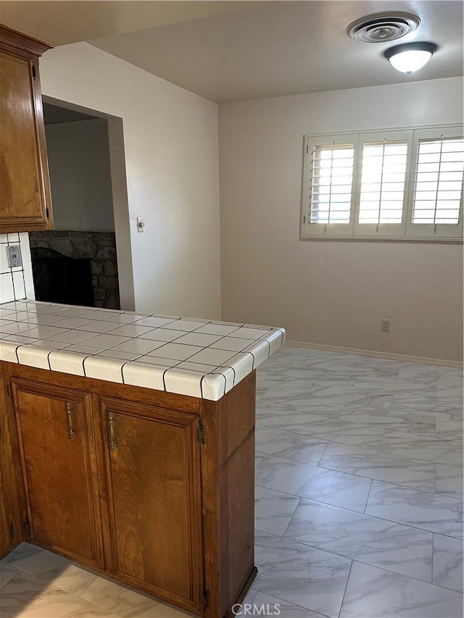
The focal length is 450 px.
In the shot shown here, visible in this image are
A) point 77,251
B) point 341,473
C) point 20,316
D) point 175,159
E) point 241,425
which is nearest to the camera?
point 241,425

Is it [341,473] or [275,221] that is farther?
[275,221]

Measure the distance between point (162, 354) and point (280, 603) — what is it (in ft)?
3.51

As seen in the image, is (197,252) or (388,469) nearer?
(388,469)

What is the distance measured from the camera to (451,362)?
13.6ft

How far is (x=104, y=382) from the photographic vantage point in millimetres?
1524

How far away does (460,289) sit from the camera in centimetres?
401

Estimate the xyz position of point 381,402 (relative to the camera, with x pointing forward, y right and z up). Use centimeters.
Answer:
(345, 115, -72)

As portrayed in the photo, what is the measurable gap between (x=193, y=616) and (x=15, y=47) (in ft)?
7.98

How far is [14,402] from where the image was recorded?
1.76 metres

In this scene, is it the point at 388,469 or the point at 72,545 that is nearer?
the point at 72,545

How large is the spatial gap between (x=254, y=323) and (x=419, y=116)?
2523 mm

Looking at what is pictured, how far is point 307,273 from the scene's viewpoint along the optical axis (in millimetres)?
4590

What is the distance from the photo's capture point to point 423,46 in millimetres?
2928

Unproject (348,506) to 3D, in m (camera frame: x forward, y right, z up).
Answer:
(2.26, 0.58, -0.99)

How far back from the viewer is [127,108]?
334 cm

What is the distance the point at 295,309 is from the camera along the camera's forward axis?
4723 millimetres

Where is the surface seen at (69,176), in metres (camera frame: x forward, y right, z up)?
(5.00, -1.81, 1.48)

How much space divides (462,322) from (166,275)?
270 cm

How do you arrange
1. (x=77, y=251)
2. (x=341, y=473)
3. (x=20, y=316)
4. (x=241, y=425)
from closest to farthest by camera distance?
(x=241, y=425)
(x=20, y=316)
(x=341, y=473)
(x=77, y=251)

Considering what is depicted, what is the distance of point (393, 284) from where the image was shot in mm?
4250

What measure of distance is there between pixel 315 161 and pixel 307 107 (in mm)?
504

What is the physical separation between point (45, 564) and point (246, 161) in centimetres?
388
